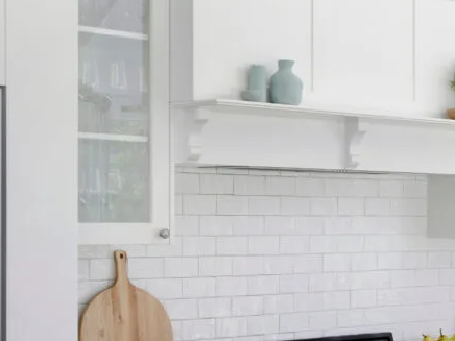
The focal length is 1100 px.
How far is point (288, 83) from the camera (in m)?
3.963
